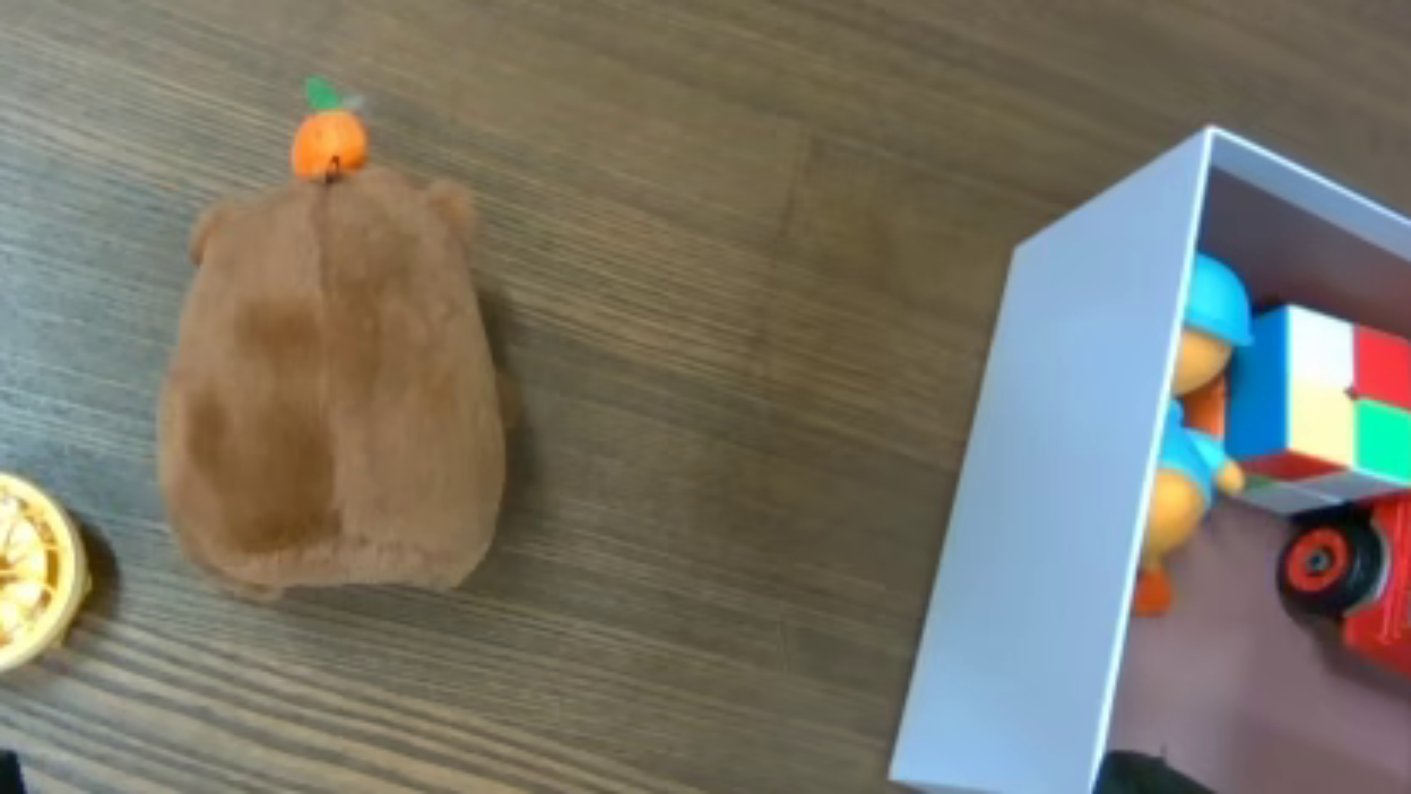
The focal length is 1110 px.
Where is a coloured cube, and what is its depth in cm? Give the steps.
Pixel: (1324, 374)
Endpoints: (1321, 313), (1321, 503)
Span in pixels = 503 - 313 = 190 px
Actual span ≈ 6.1 cm
Distance from the camera = focal length × actual span / span in pixels = 1110 × 6.1 / 190 = 35.6 cm
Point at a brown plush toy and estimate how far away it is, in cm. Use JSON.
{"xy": [330, 395], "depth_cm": 24.6}
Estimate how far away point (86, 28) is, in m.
0.334
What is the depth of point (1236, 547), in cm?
37.6
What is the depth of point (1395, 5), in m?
0.461
